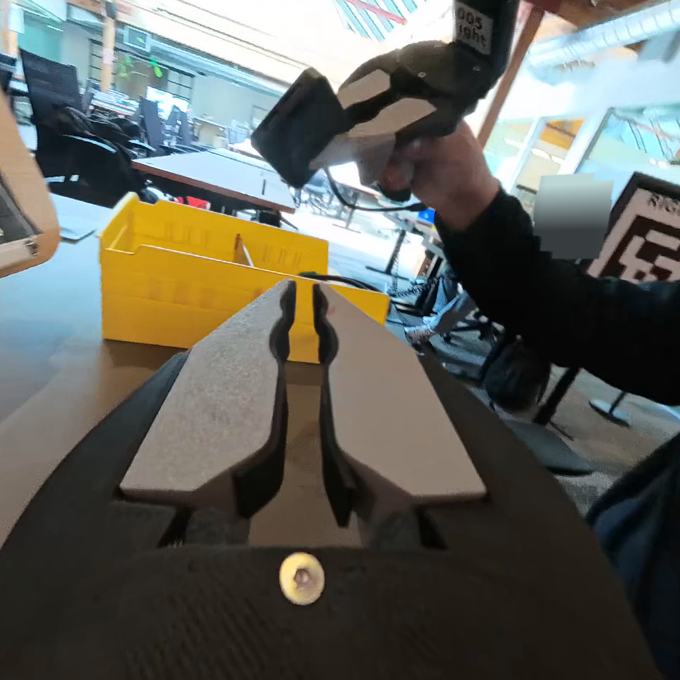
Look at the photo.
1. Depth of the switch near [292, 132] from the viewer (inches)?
approximately 9 in
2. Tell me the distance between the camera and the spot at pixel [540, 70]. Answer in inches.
approximately 177 in
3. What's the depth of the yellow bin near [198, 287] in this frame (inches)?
approximately 13 in
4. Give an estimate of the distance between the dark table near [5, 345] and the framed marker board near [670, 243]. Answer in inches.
approximately 42 in
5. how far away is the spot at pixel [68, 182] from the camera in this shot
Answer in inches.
approximately 68 in
